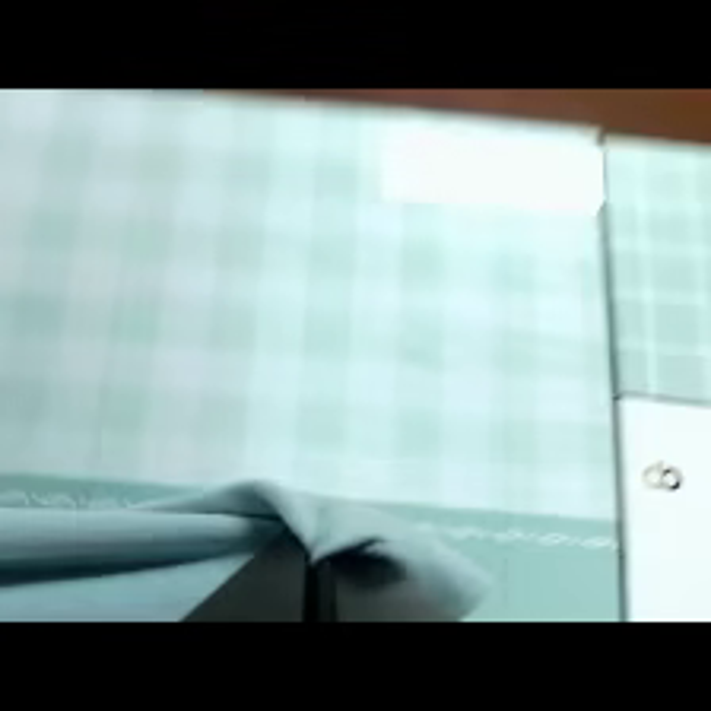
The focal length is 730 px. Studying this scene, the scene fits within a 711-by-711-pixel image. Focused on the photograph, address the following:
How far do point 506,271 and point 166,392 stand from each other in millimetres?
278

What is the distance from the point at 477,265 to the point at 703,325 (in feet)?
0.587

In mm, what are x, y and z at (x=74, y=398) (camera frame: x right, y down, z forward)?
(-166, 2, 517)

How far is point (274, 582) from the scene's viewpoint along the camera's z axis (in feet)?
0.486

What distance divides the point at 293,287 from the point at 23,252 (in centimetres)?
20.5

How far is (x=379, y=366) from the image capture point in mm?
539

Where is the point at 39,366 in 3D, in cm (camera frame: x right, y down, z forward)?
(-19.3, -2.1, 52.3)

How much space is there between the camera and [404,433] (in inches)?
20.64

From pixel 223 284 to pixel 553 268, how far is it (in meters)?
0.259

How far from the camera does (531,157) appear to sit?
61.2 cm

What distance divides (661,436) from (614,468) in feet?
0.150

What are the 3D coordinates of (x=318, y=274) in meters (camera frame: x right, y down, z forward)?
(0.008, -0.093, 0.559)

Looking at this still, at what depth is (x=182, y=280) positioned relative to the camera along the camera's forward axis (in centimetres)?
55.0

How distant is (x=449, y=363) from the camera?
542 millimetres

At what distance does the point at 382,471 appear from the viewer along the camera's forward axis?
515 millimetres

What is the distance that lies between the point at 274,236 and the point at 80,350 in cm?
17.1

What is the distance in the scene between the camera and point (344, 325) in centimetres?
54.7

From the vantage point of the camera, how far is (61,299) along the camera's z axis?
1.770ft
